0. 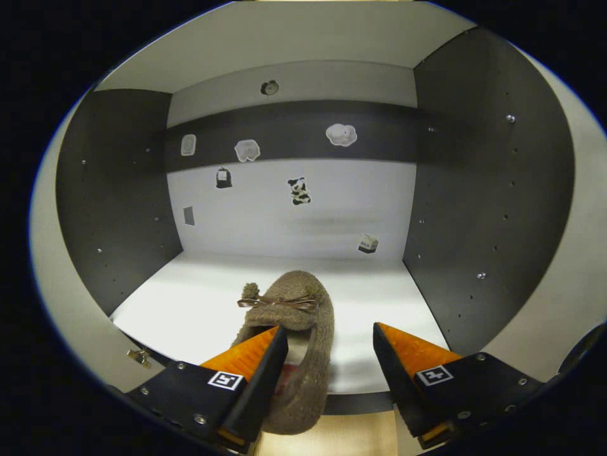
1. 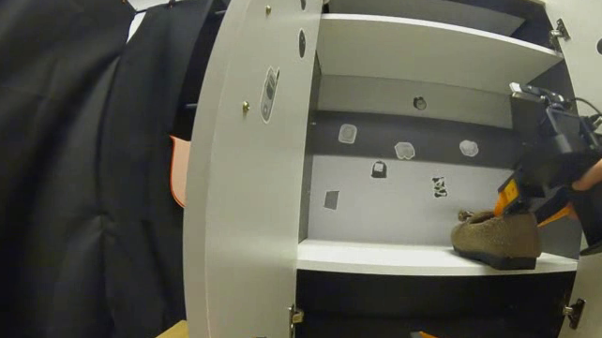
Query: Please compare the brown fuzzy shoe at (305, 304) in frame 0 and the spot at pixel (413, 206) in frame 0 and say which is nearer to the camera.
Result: Checking the brown fuzzy shoe at (305, 304) in frame 0 against the spot at pixel (413, 206) in frame 0, the one with less depth is the brown fuzzy shoe at (305, 304) in frame 0.
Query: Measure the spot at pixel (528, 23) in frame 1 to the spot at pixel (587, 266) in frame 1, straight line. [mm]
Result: A string stretched from the spot at pixel (528, 23) in frame 1 to the spot at pixel (587, 266) in frame 1 would measure 661 mm.
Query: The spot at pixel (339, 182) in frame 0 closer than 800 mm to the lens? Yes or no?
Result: Yes.
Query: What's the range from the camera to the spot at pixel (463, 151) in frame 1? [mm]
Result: The range from the camera to the spot at pixel (463, 151) in frame 1 is 681 mm.
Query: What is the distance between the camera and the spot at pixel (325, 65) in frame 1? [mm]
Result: The spot at pixel (325, 65) in frame 1 has a depth from the camera of 712 mm.
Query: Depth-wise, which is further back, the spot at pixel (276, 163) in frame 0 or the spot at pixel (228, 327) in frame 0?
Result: Between the spot at pixel (276, 163) in frame 0 and the spot at pixel (228, 327) in frame 0, the more distant from the lens is the spot at pixel (276, 163) in frame 0.
